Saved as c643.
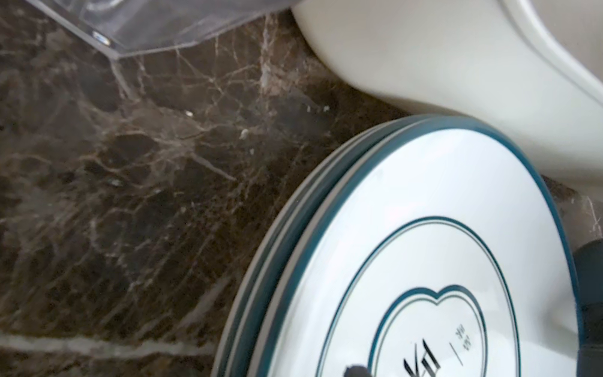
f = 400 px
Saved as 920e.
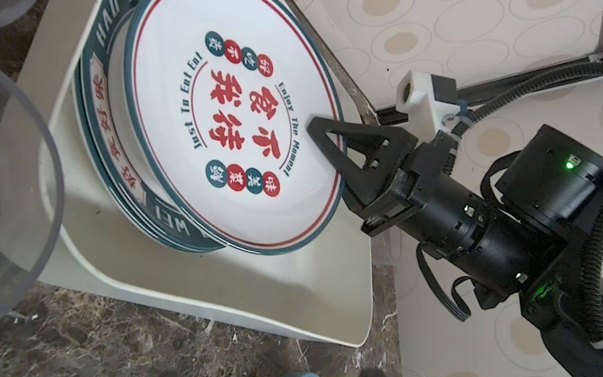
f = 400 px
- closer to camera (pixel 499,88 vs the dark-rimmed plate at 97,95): the dark-rimmed plate at 97,95
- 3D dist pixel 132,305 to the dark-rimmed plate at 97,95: 127 millimeters
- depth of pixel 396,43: 735 millimeters
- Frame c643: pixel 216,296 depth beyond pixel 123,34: 22 millimeters
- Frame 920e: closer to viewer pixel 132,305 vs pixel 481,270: pixel 132,305
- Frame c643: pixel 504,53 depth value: 116 millimeters
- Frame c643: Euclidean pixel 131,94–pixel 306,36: 69 millimeters
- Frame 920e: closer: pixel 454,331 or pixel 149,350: pixel 149,350
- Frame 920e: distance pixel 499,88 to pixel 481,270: 613 millimeters
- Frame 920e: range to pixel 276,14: 335 millimeters
